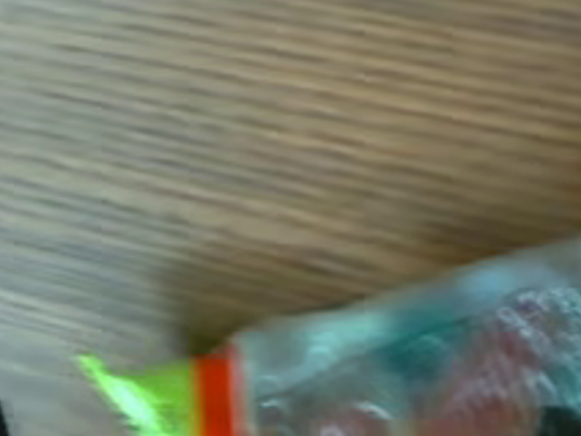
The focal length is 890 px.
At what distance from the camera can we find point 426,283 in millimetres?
155

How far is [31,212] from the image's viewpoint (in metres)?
0.172

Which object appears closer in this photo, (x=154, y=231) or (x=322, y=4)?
(x=322, y=4)

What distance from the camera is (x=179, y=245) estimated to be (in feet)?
0.552

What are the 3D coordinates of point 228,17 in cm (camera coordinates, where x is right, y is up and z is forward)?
(-1.1, 3.4, 14.9)

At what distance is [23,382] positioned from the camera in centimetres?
18.8

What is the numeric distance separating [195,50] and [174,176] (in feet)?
0.080

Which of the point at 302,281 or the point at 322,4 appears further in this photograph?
the point at 302,281

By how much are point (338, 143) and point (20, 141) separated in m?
0.061

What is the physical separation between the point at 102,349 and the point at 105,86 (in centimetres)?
5.5

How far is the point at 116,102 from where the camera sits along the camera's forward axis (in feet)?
0.523

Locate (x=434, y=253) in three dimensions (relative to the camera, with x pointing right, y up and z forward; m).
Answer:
(0.025, -0.006, 0.159)

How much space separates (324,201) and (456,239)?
2.4cm

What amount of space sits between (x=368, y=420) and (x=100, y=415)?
0.069 meters

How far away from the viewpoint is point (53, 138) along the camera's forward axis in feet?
0.541

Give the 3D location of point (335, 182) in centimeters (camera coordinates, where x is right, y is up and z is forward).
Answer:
(0.8, 0.7, 15.7)

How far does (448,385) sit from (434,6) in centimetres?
6.0

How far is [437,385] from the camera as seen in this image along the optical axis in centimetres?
14.1

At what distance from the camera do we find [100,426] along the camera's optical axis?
189 mm

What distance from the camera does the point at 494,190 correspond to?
152 mm
